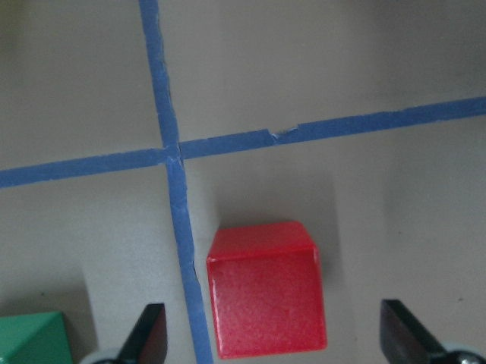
1. After giving the photo a quarter turn to the left, is the gripper above or below the green block at pixel 33,339? Format: JSON
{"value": "above"}
2. In the camera's view, would moving the gripper a little to the right bring it sideways nearer to the green block at pixel 33,339? Format: JSON
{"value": "no"}
3. Suppose the gripper picks items starting from the bottom of the frame and working up. Which of the green block at pixel 33,339 or the red block at pixel 263,269 does it pick second? Format: JSON
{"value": "the red block"}
